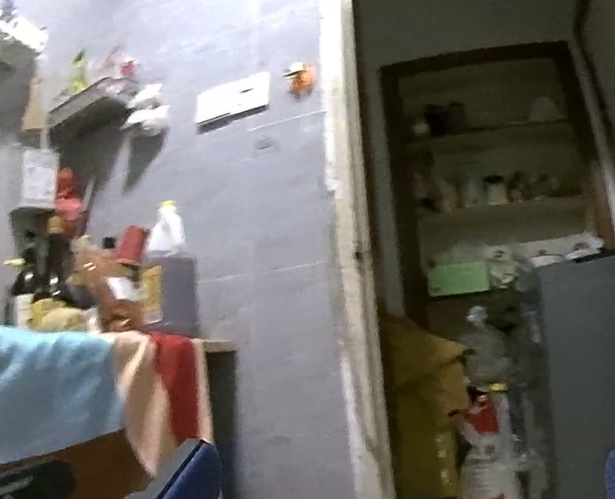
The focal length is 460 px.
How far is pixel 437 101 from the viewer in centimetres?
216.1

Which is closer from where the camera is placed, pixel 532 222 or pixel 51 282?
pixel 51 282

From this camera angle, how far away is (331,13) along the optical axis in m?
0.926

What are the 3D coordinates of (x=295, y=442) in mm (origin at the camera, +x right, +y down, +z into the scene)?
(-30, 341, 775)

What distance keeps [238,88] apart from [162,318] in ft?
1.711

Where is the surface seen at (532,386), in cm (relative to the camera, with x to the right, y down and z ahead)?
(62.8, 38.4, 114.5)

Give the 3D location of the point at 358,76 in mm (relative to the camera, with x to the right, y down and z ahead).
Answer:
(95, -379, 953)

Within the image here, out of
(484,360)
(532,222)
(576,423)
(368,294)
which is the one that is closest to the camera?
(368,294)

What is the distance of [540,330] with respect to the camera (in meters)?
1.007

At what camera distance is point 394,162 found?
6.957ft

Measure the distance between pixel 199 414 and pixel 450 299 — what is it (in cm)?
137.2

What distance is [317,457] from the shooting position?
29.79 inches

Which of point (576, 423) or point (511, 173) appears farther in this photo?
point (511, 173)

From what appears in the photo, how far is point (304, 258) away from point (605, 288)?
71.4 centimetres

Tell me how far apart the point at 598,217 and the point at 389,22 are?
1326 mm

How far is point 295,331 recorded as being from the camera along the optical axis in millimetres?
812

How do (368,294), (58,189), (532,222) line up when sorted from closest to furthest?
(368,294) → (58,189) → (532,222)

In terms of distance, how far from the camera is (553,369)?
930mm

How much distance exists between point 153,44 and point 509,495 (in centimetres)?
184.4

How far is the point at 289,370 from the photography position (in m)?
0.803

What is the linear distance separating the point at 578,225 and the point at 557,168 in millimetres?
289

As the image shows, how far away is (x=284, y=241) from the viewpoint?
852mm

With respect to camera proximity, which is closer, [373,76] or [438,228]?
[438,228]
